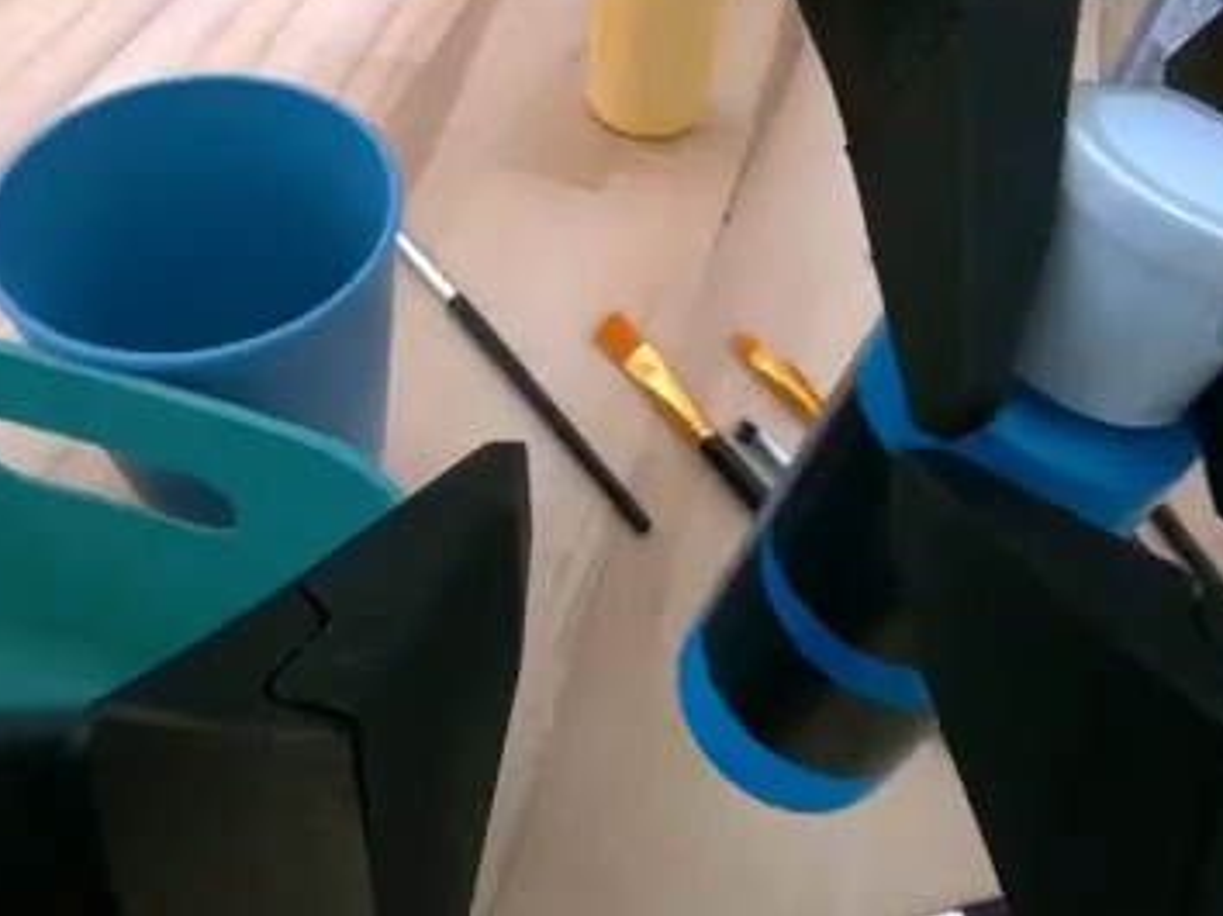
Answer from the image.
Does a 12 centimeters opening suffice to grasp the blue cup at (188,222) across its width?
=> yes
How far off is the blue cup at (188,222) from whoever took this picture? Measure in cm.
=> 27.5 centimeters
